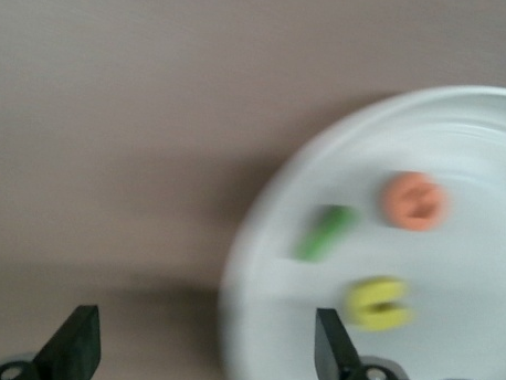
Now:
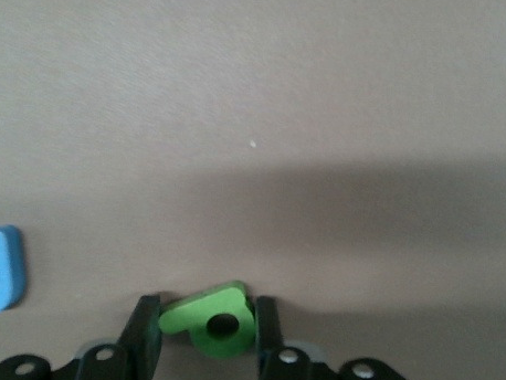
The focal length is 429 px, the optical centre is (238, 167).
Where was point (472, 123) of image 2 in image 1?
[87, 126]
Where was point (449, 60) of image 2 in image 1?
[76, 74]
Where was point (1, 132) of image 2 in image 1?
out of view
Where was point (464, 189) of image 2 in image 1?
[75, 175]
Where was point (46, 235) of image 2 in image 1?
out of view
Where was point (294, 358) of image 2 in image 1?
on the gripper
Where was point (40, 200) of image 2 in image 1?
out of view
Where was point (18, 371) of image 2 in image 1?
on the gripper
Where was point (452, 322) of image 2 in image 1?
[55, 272]
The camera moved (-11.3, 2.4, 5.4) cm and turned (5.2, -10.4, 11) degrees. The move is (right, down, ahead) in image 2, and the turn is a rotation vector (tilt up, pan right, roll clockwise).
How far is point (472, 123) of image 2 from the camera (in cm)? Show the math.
In image 1: (87, 126)
Lens distortion: small
Corrected for the turn = (87, 126) rotated by (-5.2, 10.4, -11) degrees = (169, 187)
Parallax in x = 169 - 472 = -303 px
Pixels from centre = 169 - 238 = -69 px
Depth = (focal length · move right - pixels from centre · move ahead) / parallax = (429 · (-11.3) - (-69) · 5.4) / (-303) = (-4847.7 - (-372.6)) / (-303) = -4475.1 / (-303) = 14.8 cm
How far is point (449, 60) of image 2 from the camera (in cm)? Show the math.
In image 1: (76, 74)
Lens distortion: small
Corrected for the turn = (76, 74) rotated by (-5.2, 10.4, -11) degrees = (151, 141)
Parallax in x = 151 - 449 = -298 px
Pixels from centre = 151 - 238 = -87 px
Depth = (focal length · move right - pixels from centre · move ahead) / parallax = (429 · (-11.3) - (-87) · 5.4) / (-298) = (-4847.7 - (-469.8)) / (-298) = -4377.9 / (-298) = 14.7 cm
